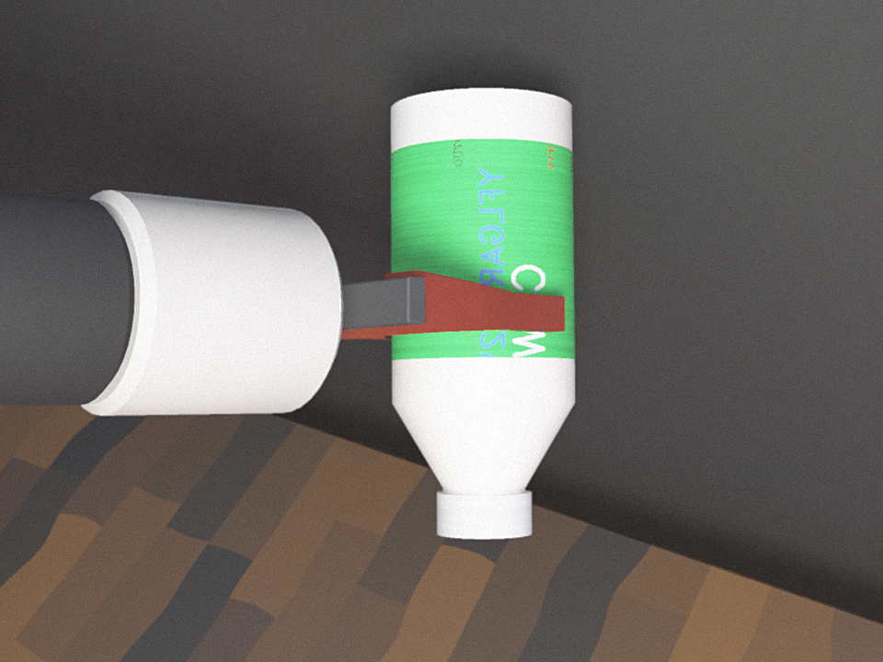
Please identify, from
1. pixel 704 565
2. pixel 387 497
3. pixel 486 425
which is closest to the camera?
pixel 486 425

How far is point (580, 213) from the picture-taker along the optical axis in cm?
51.5

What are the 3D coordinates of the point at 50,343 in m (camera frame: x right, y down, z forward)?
(-0.090, 0.003, 0.306)

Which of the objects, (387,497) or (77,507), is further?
(77,507)

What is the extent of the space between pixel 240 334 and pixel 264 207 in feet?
0.148

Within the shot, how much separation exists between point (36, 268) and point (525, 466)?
0.557 feet

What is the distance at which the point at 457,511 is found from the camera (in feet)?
1.345

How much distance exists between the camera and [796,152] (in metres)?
0.432

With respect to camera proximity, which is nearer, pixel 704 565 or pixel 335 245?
pixel 704 565

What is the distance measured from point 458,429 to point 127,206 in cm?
12.5

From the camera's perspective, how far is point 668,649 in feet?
1.780

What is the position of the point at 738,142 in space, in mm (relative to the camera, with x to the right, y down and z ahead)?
(98, -63, 442)

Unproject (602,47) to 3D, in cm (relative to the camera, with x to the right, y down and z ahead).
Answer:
(5.3, -9.4, 44.1)

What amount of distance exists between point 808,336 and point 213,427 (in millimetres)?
319

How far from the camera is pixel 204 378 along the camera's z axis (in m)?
0.335

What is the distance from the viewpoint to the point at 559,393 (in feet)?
1.332

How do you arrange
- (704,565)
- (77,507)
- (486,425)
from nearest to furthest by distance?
(486,425) < (704,565) < (77,507)

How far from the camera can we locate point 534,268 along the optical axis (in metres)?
0.401

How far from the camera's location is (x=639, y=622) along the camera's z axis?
0.554 m

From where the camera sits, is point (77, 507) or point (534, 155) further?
point (77, 507)

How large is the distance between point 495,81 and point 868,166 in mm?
136

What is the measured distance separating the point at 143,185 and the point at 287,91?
15.8cm

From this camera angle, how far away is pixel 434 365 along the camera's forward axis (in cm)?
40.0
